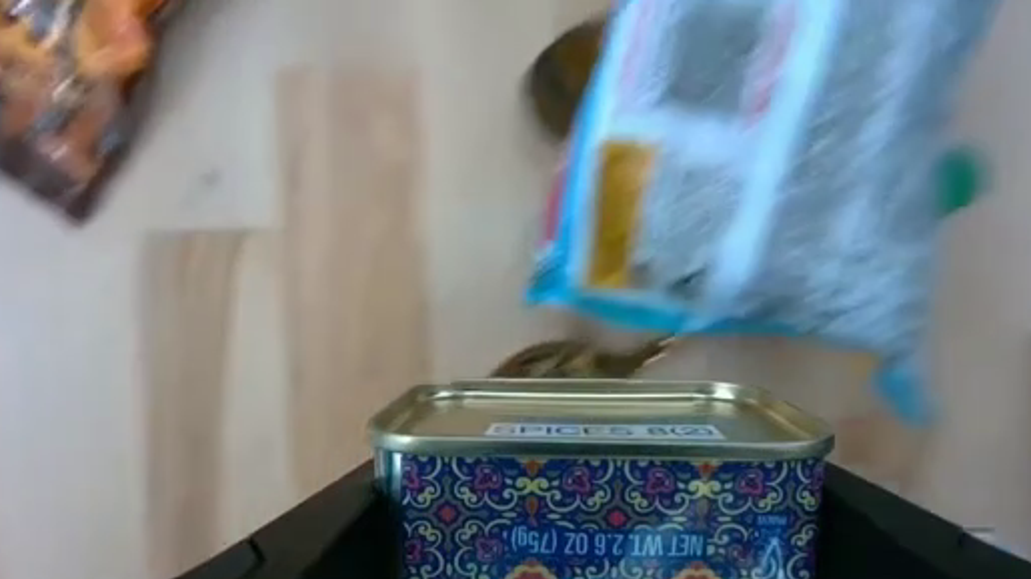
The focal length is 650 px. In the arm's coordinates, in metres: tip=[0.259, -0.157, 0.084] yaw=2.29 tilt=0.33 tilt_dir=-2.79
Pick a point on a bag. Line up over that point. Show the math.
Bag: at (753, 171)
Where the gripper would land: (580, 479)
Gap right in the picture ≈ 0.053 m
Gap up in the picture ≈ 0.065 m
Picture right, in the arm's axes = (cos(yaw), sin(yaw)) = (cos(2.29), sin(2.29)) = (-0.659, 0.752)
Picture up, in the arm's axes = (-sin(yaw), cos(yaw)) = (-0.752, -0.659)
Move = gap right * picture right + gap up * picture up = 0.053 * (-0.659, 0.752) + 0.065 * (-0.752, -0.659) = (-0.084, -0.003) m
Target = tip + move = (0.259, -0.157) + (-0.084, -0.003) = (0.175, -0.160) m
Distance to move = sqrt((-0.084)^2 + (-0.003)^2) = 0.084 m
Lined up already (within 0.02 m)? 0.084 >= 0.02, so no
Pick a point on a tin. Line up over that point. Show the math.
Tin: at (599, 551)
Where the gripper would land: (580, 479)
Gap right in the picture ≈ -0.003 m
Gap up in the picture ≈ -0.004 m
Picture right, in the arm's axes = (cos(yaw), sin(yaw)) = (cos(2.29), sin(2.29)) = (-0.659, 0.752)
Picture up, in the arm's axes = (-sin(yaw), cos(yaw)) = (-0.752, -0.659)
Move = gap right * picture right + gap up * picture up = -0.003 * (-0.659, 0.752) + (-0.004) * (-0.752, -0.659) = (0.005, 0.000) m
Target = tip + move = (0.259, -0.157) + (0.005, 0.000) = (0.264, -0.157) m
Distance to move = sqrt(0.005^2 + 0.000^2) = 0.005 m
Lined up already (within 0.02 m)? 0.005 < 0.02, so yes
